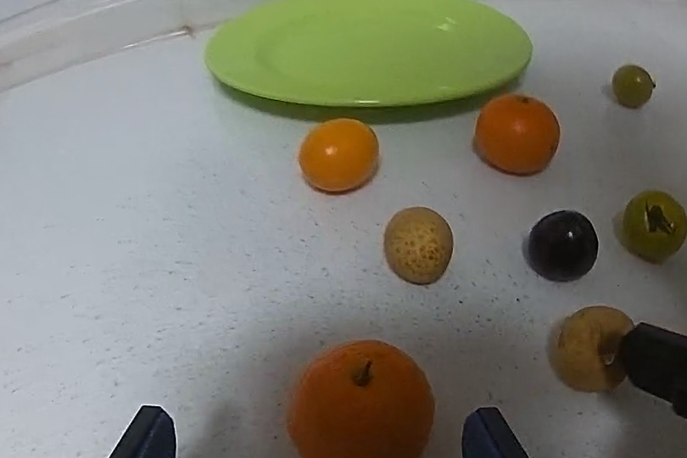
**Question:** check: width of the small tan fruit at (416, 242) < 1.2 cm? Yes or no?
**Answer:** No

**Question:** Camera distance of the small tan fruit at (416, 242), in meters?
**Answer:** 0.179 m

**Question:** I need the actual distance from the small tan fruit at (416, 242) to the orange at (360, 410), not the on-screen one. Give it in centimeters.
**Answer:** 7.5 cm

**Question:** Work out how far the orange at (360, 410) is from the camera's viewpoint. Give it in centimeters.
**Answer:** 12.3 cm

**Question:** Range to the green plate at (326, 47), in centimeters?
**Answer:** 34.0 cm

